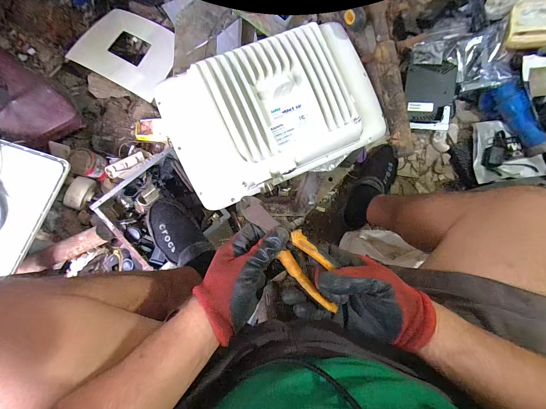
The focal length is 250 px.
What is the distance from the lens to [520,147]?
2.490 feet

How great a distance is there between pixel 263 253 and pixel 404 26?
95.3cm

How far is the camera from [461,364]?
25.4 centimetres

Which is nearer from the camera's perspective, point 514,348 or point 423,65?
point 514,348

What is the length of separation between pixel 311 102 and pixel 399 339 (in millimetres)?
334

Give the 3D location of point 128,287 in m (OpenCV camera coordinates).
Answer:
(-0.208, 0.120, 0.359)

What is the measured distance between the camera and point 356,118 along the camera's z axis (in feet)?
1.25

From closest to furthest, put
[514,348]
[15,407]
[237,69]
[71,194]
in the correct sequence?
1. [15,407]
2. [514,348]
3. [237,69]
4. [71,194]

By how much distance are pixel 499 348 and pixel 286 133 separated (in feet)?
1.14

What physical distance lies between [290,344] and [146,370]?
16.9 centimetres

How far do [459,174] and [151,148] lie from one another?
99.6cm

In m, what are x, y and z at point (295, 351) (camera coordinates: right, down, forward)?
(0.027, 0.178, 0.302)

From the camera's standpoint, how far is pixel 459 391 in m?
0.27

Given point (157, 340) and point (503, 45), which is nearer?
point (157, 340)

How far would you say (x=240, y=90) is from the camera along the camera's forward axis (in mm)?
368

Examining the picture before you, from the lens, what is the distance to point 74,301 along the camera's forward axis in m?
0.28

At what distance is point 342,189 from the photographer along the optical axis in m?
0.79

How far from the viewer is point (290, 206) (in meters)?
0.77

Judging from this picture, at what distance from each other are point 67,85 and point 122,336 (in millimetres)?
866

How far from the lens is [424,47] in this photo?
0.81m

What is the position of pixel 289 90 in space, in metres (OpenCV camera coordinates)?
(0.025, -0.173, 0.378)

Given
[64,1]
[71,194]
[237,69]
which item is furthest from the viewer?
[64,1]

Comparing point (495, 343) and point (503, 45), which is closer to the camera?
point (495, 343)
